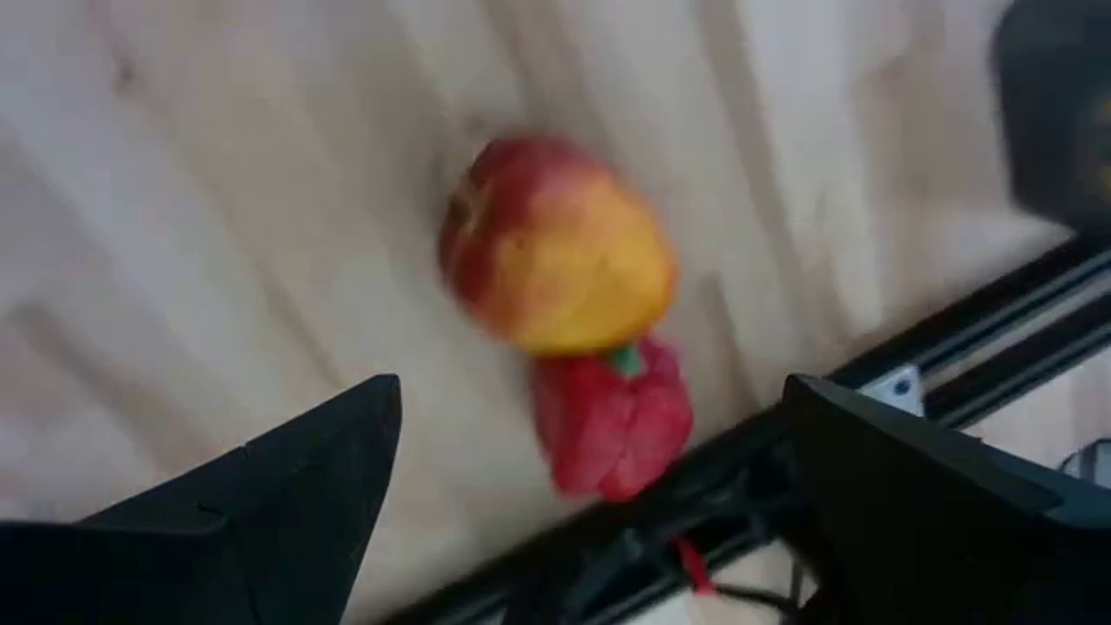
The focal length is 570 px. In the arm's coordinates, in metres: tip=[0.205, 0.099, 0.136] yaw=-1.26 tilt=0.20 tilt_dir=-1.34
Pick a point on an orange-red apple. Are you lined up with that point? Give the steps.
Orange-red apple: pixel (556, 247)
Going straight down, the gripper lands at: (536, 284)
Error right in the image ≈ 0.007 m
Error up in the image ≈ 0.011 m
Image right, in the arm's axes = (cos(yaw), sin(yaw)) = (cos(-1.26), sin(-1.26)) = (0.306, -0.952)
Image up, in the arm's axes = (-sin(yaw), cos(yaw)) = (0.952, 0.306)
Move = error right * image right + error up * image up = 0.007 * (0.306, -0.952) + 0.011 * (0.952, 0.306) = (0.013, -0.003) m
New position = tip + move = (0.205, 0.099) + (0.013, -0.003) = (0.218, 0.096) m
Distance to move = sqrt(0.013^2 + (-0.003)^2) = 0.013 m
Lined up (within 0.02 m)? 0.013 < 0.02, so yes
